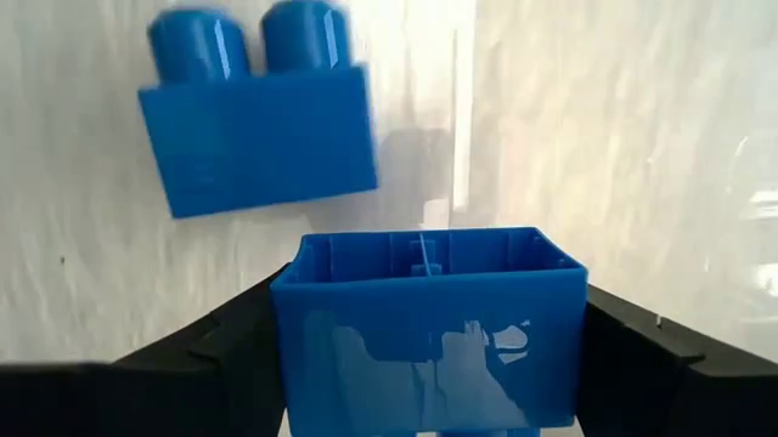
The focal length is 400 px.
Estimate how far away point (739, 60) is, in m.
0.17
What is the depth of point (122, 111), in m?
0.14
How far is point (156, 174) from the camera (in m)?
0.15
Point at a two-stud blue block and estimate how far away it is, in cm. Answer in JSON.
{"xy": [263, 138], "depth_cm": 11.7}
